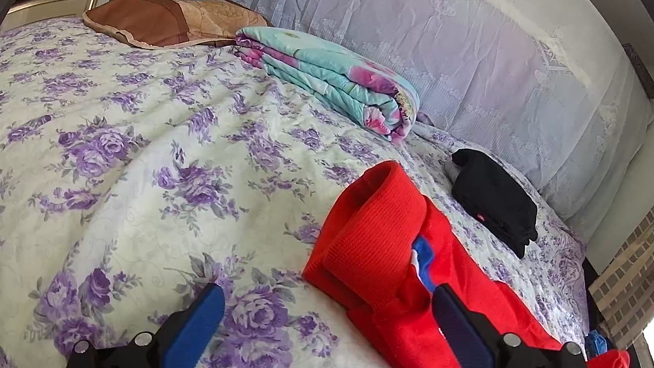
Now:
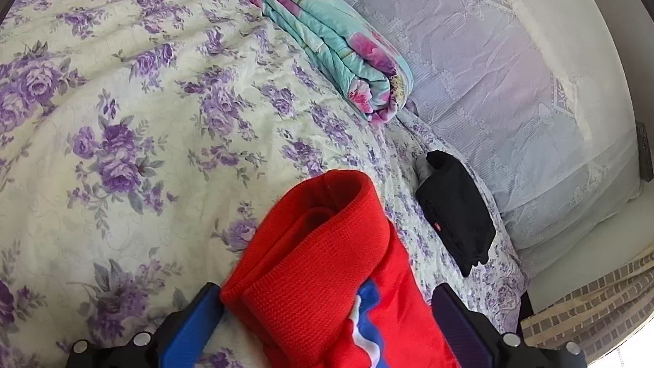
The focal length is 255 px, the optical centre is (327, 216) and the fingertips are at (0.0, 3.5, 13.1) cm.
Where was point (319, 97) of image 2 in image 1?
[340, 130]
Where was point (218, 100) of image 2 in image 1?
[261, 145]
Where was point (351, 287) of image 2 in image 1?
[405, 239]
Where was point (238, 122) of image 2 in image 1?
[282, 159]
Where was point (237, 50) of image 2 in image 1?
[261, 106]
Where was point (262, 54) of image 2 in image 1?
[282, 106]
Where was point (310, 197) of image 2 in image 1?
[356, 196]
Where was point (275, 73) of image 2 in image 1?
[298, 119]
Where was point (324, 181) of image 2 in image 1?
[364, 179]
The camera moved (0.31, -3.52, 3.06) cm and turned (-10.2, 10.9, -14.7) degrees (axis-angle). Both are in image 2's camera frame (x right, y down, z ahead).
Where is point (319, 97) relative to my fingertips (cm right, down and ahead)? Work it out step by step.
Match in image 1: (340, 130)
Lens distortion: too large to triangulate
Depth ≈ 31.1 cm
Right of the camera ≈ -1.0 cm
Down from the camera ≈ -15.6 cm
From the fingertips = (right, down, depth) − fingertips = (-1.0, -15.6, 31.1) − (0.0, 3.5, 13.1) = (-1.0, -19.1, 18.0) cm
If I closed now, would that point be between the fingertips? no
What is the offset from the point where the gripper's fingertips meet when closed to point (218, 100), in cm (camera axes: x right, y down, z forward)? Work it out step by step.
Match in image 1: (261, 145)
Lens distortion: too large to triangulate
Depth ≈ 16.0 cm
Right of the camera ≈ -7.9 cm
Down from the camera ≈ -8.4 cm
From the fingertips = (right, down, depth) − fingertips = (-7.9, -8.4, 16.0) − (0.0, 3.5, 13.1) = (-7.9, -11.9, 2.9) cm
If I closed now, would that point be between the fingertips? no
